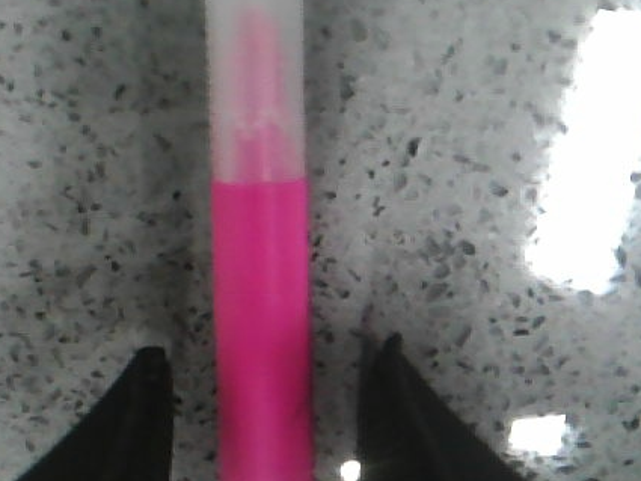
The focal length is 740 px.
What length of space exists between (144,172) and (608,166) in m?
0.075

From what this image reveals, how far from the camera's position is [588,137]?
0.118 m

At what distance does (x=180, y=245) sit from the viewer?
129mm

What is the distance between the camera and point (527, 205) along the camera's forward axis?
4.76 inches

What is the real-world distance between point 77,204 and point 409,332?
6.2 cm

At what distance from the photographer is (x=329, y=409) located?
0.434 feet

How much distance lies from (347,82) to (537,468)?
2.80 inches

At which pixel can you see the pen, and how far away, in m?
[264,297], 0.115 m

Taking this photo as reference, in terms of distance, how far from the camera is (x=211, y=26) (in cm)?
11.2

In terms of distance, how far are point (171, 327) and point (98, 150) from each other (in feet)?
0.111

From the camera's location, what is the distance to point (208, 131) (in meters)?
0.124

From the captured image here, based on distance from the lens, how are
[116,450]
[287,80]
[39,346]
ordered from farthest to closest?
[39,346] → [287,80] → [116,450]

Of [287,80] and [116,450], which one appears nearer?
[116,450]

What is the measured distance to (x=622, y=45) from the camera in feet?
0.376

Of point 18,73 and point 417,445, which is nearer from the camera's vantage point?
point 417,445

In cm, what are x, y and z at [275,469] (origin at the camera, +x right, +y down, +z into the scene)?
(-0.7, 3.6, 12.1)

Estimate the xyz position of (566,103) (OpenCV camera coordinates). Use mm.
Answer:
(38, -21, 117)

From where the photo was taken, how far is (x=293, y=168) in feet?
0.376
